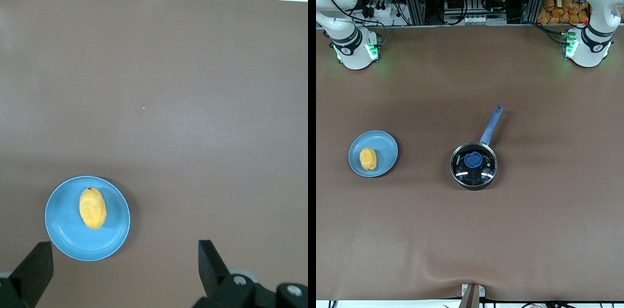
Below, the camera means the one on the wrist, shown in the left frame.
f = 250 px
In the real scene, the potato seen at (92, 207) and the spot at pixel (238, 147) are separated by 34.7 cm, point to point.
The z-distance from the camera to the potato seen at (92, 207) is 51.2 cm.
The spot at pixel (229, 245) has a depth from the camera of 57.8 cm.
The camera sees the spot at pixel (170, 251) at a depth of 57.9 cm.
